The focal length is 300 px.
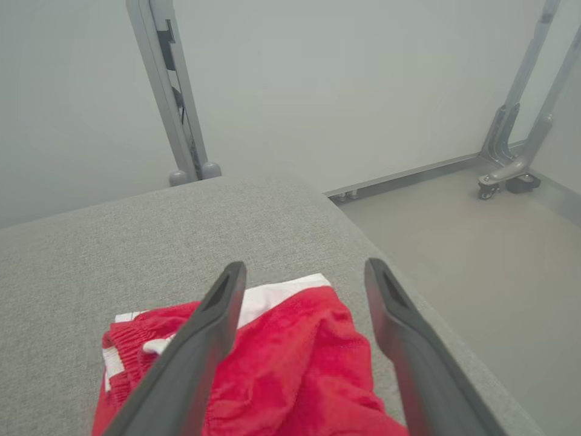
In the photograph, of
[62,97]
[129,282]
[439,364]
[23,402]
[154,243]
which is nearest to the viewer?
[439,364]

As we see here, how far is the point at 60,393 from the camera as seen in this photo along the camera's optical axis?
6.71 inches

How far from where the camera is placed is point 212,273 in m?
0.249

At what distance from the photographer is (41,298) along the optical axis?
0.742 ft

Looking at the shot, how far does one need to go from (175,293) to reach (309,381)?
5.26 inches

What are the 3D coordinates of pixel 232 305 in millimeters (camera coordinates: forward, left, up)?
(88, 17, -26)

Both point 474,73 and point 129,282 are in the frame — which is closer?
point 129,282

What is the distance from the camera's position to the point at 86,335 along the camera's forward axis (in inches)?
7.91

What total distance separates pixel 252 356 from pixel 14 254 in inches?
10.15

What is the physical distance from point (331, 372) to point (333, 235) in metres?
0.158

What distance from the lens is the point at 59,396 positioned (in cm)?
16.9

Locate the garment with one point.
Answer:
[290, 364]

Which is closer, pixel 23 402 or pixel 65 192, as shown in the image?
pixel 23 402

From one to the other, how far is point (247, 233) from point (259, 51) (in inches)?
16.09

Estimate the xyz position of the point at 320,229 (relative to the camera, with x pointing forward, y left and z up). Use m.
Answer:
(0.301, -0.030, -0.012)

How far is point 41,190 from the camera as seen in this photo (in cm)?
54.7

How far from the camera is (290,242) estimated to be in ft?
0.933

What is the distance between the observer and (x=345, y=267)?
0.844ft
